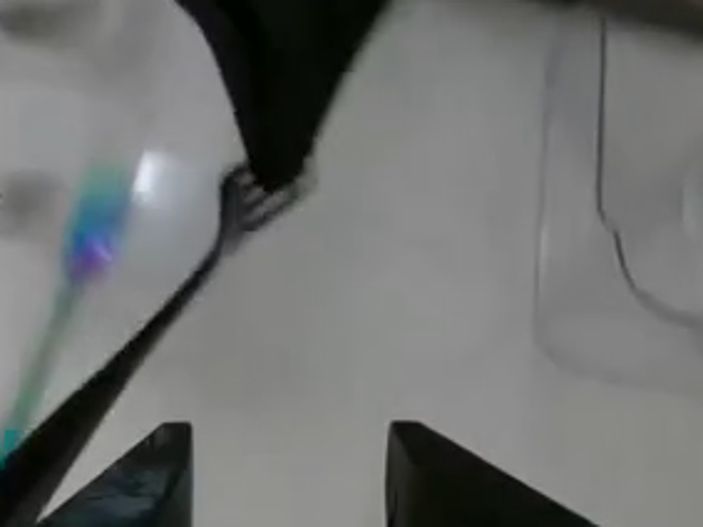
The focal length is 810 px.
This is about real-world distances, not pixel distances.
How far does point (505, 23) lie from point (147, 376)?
12.64 inches

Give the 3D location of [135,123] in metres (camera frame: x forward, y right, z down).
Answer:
(0.460, -0.126, -0.081)

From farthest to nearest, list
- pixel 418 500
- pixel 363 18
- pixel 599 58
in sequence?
pixel 599 58
pixel 363 18
pixel 418 500

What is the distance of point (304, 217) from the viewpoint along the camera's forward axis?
0.462 m

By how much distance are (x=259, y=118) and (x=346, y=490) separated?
0.216m

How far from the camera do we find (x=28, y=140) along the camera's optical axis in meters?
0.439

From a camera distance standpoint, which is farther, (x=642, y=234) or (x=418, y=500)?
(x=642, y=234)

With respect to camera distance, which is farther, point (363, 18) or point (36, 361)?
point (36, 361)

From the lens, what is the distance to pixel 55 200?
429mm

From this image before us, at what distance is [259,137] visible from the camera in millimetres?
275

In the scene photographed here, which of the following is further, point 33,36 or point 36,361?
point 33,36

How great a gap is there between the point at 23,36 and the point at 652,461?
0.427 m

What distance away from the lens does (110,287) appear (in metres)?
0.418

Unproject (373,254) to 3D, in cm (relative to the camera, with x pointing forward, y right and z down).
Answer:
(46.3, 1.0, -0.4)

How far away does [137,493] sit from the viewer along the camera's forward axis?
7.8 cm

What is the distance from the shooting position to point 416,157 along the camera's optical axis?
0.493 meters

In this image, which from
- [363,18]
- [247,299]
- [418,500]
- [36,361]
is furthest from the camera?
[247,299]

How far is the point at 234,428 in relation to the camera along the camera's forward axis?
40.6 centimetres

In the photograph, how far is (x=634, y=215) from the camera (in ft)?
1.668

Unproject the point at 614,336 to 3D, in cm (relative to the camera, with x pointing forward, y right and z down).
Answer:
(47.5, 14.2, 4.2)

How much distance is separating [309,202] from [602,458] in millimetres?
210

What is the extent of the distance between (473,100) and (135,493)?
0.465 metres

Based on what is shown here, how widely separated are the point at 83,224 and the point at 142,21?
0.462ft
